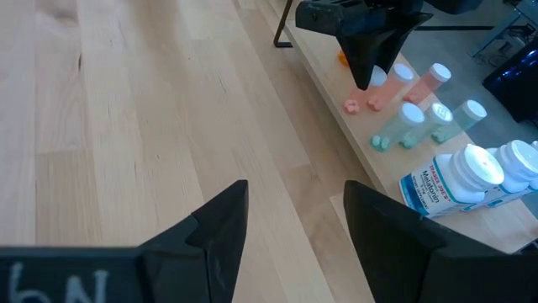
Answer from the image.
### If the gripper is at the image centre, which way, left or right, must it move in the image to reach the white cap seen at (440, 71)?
right

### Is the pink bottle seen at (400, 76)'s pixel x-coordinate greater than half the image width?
yes

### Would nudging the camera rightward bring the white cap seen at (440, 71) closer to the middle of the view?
yes

